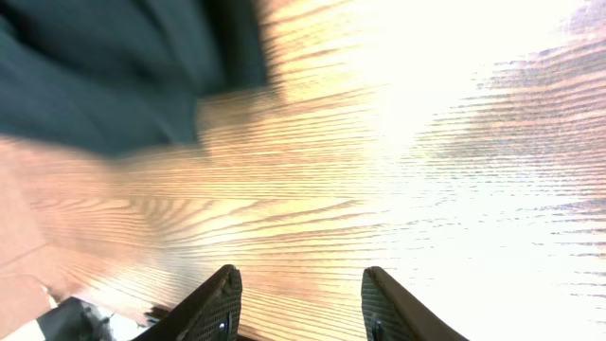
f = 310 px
The hand-frame displacement from the fingertips to the grey garment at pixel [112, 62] is 21.4 centimeters to the left, 3.8 centimeters up and 28.9 centimeters forward.
